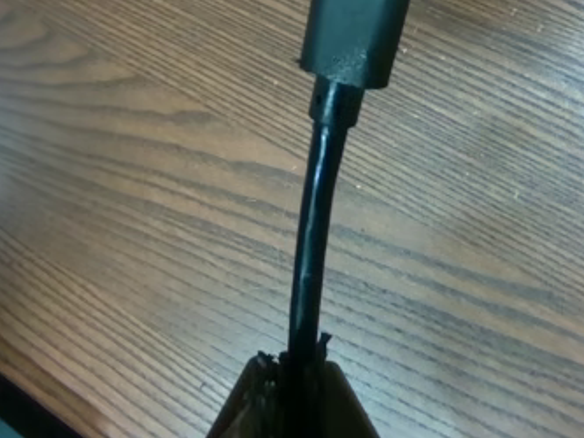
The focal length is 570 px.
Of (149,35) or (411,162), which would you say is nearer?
(411,162)

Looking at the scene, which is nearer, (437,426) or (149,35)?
(437,426)

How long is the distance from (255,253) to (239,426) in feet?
0.71

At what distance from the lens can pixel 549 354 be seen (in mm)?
244

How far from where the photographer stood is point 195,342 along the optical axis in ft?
1.01

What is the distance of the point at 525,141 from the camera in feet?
0.77

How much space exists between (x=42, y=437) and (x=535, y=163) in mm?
299

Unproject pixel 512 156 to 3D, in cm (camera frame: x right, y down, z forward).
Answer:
(9.4, -2.7, 23.9)

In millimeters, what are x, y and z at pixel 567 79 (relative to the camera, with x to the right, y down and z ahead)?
(113, -57, 227)

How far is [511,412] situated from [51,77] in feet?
0.96

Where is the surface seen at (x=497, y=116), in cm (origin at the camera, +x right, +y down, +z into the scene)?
(8.8, -4.4, 23.9)

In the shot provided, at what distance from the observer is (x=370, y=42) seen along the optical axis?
0.242 feet

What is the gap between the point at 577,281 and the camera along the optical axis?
23.6cm

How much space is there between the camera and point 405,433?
10.68 inches

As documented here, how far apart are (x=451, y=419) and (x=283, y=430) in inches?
8.46

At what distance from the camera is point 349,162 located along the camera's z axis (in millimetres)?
264

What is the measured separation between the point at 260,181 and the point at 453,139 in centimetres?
9.5

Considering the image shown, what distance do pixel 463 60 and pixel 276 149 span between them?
0.316ft

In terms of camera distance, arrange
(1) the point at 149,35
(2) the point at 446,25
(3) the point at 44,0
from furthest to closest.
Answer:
(3) the point at 44,0 → (1) the point at 149,35 → (2) the point at 446,25

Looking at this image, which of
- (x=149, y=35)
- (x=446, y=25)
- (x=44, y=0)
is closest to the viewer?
(x=446, y=25)

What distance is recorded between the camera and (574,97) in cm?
22.7

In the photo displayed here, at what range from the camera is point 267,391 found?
7.9cm

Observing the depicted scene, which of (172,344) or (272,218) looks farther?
(172,344)
